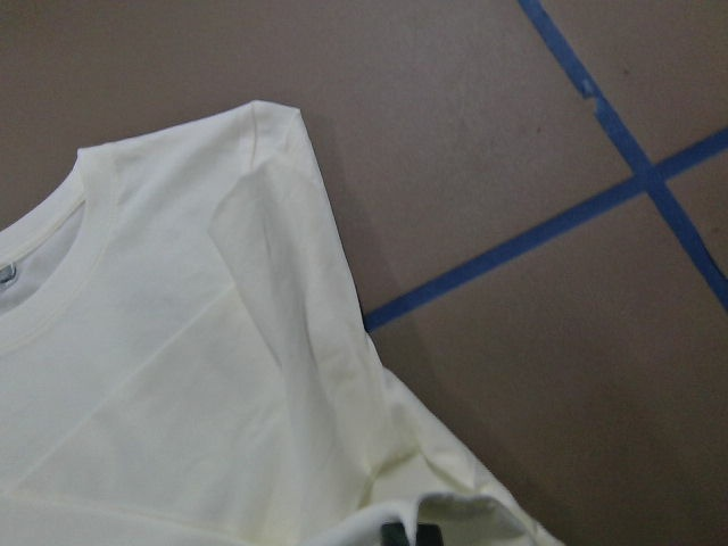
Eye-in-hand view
(1) Is the spot at pixel (116, 150) farther from the camera than the spot at pixel (545, 421)?
Solution: Yes
(2) how far is the spot at pixel (362, 207) from the spot at pixel (116, 150) in real life
I need it in m. Roughly is fine.
Solution: 0.18
(3) The spot at pixel (27, 206) from the spot at pixel (489, 420), distance? I need it in m. Roughly is fine.
Solution: 0.34
